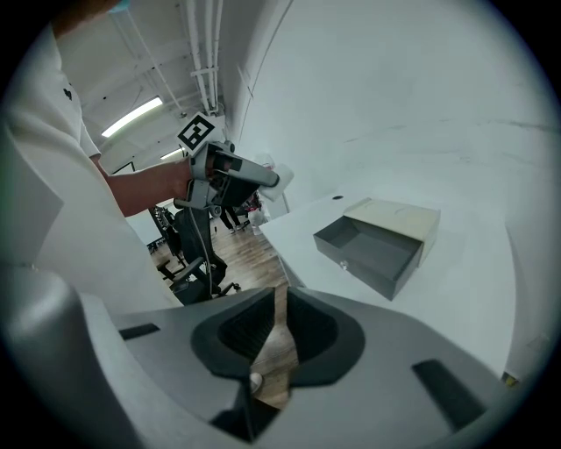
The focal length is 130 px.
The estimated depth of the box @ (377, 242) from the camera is 31 centimeters.
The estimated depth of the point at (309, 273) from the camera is 31 centimeters.
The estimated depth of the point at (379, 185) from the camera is 57 centimeters.
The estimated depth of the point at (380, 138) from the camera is 46 centimeters.
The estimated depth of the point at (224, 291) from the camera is 118 centimeters.
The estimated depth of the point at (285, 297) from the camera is 109 centimeters.
